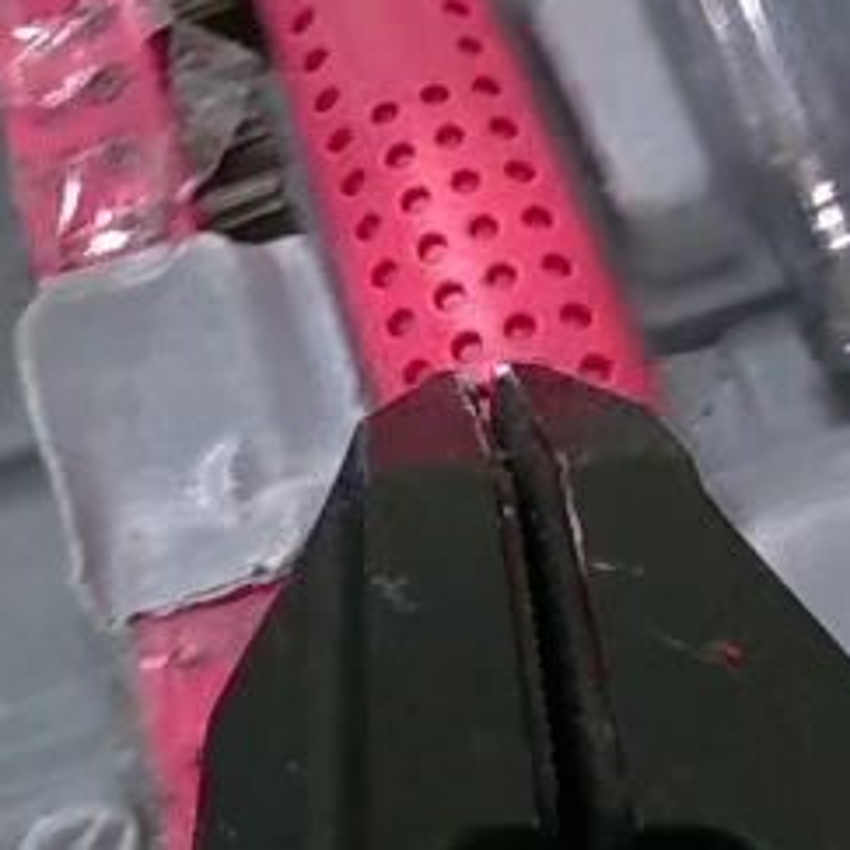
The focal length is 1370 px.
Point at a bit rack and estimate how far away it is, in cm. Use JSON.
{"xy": [68, 64], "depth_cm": 13.0}
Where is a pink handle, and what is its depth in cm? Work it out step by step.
Position in the image: (404, 64)
Edges: (294, 132), (510, 50)
Apparent size = √((510 - 294)² + (132 - 50)²) = 231 px
Real size ≈ 2.1 cm
Distance = focal length × real size / apparent size = 1370 × 2.1 / 231 = 12.5 cm
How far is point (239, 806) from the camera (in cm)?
5.9
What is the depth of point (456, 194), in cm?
11.6
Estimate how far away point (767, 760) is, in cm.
5.9
